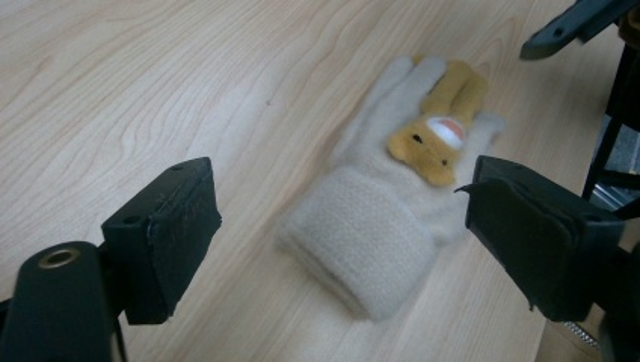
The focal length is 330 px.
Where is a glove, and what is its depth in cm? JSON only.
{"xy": [366, 230], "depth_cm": 16.4}
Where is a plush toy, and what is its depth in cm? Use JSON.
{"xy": [424, 145], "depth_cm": 16.5}
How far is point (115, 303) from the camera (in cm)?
6.5
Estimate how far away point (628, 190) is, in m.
1.042
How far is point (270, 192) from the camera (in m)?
0.203
